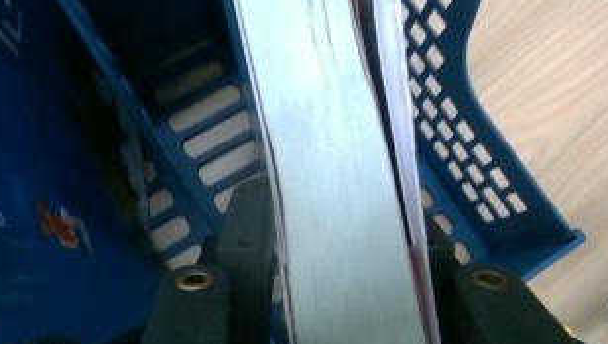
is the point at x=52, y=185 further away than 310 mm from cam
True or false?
false

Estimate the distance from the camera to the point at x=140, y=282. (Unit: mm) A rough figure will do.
221 mm

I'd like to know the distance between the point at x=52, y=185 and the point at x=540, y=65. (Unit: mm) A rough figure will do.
374 mm

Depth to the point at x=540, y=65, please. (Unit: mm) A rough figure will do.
371 mm

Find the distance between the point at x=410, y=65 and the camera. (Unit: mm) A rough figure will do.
288 mm

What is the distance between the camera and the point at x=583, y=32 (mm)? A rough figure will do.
386 mm

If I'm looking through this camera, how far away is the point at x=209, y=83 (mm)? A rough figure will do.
327 mm

